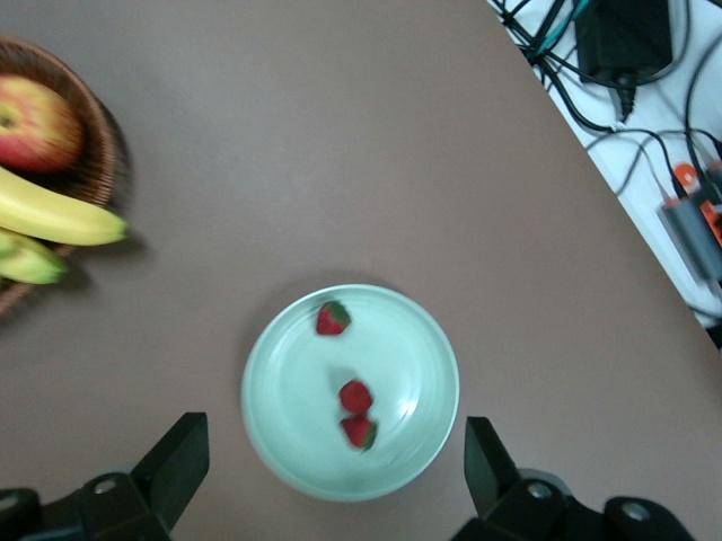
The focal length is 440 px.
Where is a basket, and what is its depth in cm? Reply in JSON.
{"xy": [99, 169], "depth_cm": 37.7}
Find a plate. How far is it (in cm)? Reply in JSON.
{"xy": [291, 389], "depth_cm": 41.6}
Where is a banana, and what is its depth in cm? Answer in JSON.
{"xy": [56, 214], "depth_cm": 33.1}
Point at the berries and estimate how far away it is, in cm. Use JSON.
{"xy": [332, 319], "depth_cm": 39.8}
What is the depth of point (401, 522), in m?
0.433
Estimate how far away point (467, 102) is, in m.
0.443
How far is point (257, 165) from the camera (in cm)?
41.8
